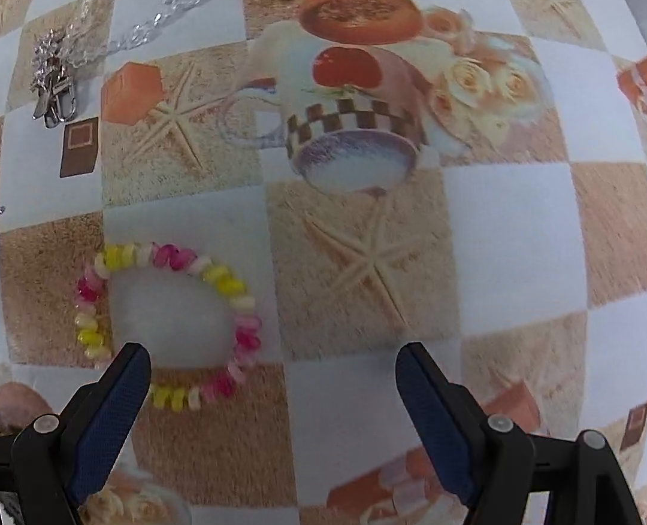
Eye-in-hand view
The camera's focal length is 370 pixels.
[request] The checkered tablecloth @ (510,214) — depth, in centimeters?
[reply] 13.3 cm
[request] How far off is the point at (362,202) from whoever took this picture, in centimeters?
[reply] 13.1 cm
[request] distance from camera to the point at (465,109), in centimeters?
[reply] 13.3 cm
